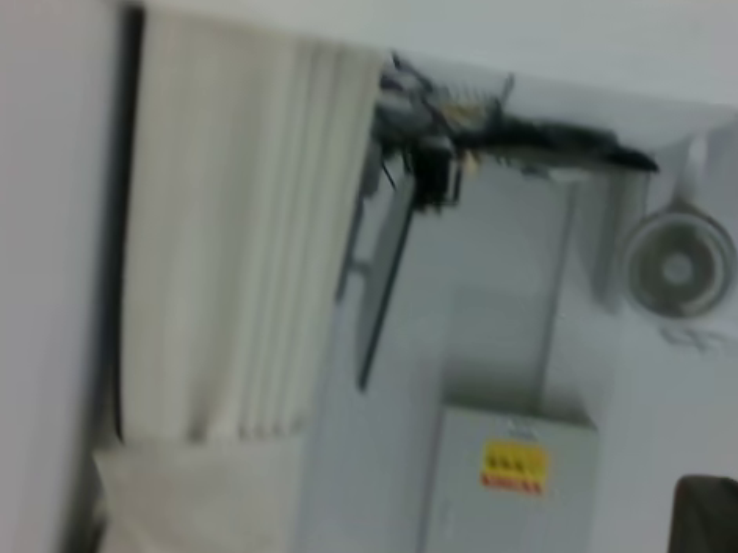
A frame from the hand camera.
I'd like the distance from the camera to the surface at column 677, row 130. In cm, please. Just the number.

135.8

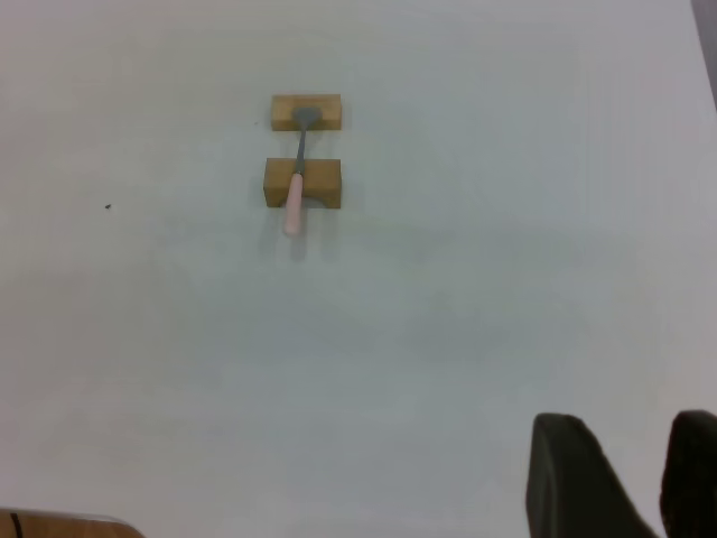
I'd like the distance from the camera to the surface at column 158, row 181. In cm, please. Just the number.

57.6

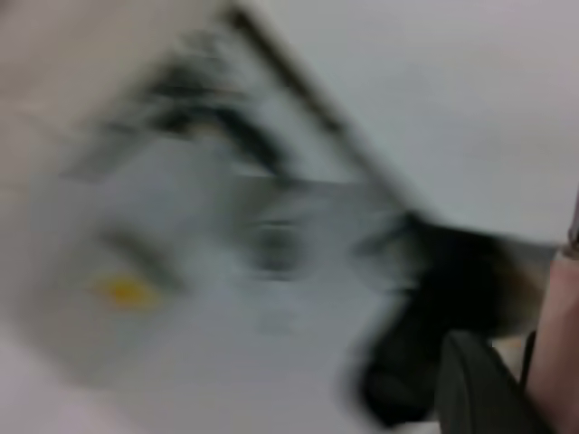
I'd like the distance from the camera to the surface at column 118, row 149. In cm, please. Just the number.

189.7

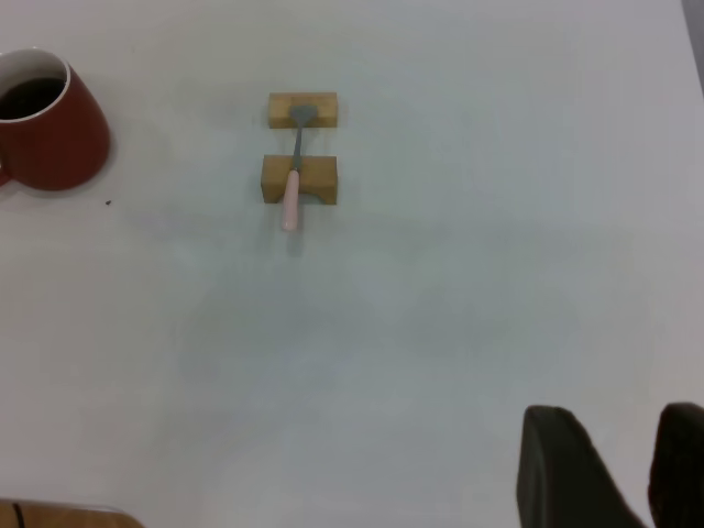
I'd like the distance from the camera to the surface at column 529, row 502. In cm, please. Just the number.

11.2

